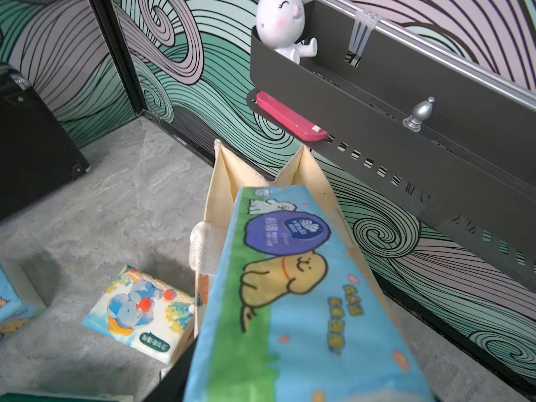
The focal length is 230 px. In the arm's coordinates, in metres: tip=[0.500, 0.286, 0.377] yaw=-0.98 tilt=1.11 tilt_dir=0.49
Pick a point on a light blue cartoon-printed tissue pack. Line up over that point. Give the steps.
Light blue cartoon-printed tissue pack: at (291, 295)
Where the gripper would land: (285, 327)
Error right in the image: about -0.002 m
Error up in the image: about 0.006 m
Image right, in the arm's axes = (cos(yaw), sin(yaw)) = (cos(-0.98), sin(-0.98)) = (0.557, -0.830)
Image up, in the arm's axes = (-sin(yaw), cos(yaw)) = (0.830, 0.557)
Move = error right * image right + error up * image up = -0.002 * (0.557, -0.830) + 0.006 * (0.830, 0.557) = (0.004, 0.005) m
Target = tip + move = (0.500, 0.286) + (0.004, 0.005) = (0.504, 0.291) m
Distance to move = sqrt(0.004^2 + 0.005^2) = 0.006 m
Lined up to begin with (within 0.02 m)? 0.006 < 0.02, so yes
